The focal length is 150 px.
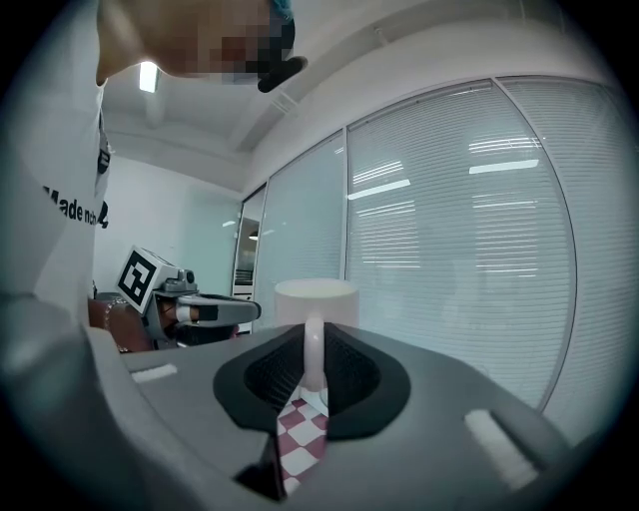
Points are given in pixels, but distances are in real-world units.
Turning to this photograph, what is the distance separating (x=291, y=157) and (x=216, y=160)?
6.545ft

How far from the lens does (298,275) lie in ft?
3.984

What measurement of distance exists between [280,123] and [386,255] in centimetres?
294.9

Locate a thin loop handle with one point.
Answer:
(312, 343)

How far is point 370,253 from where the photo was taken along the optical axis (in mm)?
823

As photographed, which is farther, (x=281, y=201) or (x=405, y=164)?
(x=281, y=201)

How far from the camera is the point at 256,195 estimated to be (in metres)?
2.423

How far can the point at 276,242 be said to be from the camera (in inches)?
61.08

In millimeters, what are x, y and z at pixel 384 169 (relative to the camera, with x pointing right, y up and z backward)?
(403, 522, -824)

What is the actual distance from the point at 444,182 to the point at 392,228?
365mm

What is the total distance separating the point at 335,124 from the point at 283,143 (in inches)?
41.14

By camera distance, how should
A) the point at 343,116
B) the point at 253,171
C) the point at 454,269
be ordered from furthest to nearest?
the point at 253,171
the point at 343,116
the point at 454,269

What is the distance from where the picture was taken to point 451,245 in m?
0.552

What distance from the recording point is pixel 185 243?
1998 mm

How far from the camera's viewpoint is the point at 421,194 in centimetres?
66.7

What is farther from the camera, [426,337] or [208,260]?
[208,260]

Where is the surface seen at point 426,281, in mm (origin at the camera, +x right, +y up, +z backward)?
(496, -135, -609)

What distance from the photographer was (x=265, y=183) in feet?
6.801
